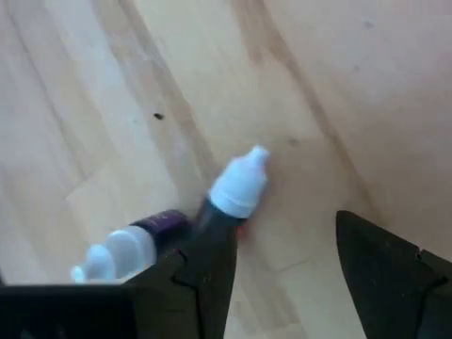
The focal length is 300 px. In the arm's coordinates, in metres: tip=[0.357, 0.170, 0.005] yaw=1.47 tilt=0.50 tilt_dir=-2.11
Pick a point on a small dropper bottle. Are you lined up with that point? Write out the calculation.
Small dropper bottle: at (228, 197)
Going straight down, the gripper lands at: (291, 219)
Offset right in the image ≈ -0.018 m
Offset up in the image ≈ 0.010 m
Image right, in the arm's axes = (cos(yaw), sin(yaw)) = (cos(1.47), sin(1.47)) = (0.101, 0.995)
Image up, in the arm's axes = (-sin(yaw), cos(yaw)) = (-0.995, 0.101)
Move = offset right · image right + offset up · image up = -0.018 · (0.101, 0.995) + 0.010 · (-0.995, 0.101) = (-0.012, -0.017) m
New position = tip + move = (0.357, 0.170) + (-0.012, -0.017) = (0.345, 0.153) m
Distance to move = √((-0.012)² + (-0.017)²) = 0.021 m
Lined up (within 0.02 m)? 0.021 ≥ 0.02, so no
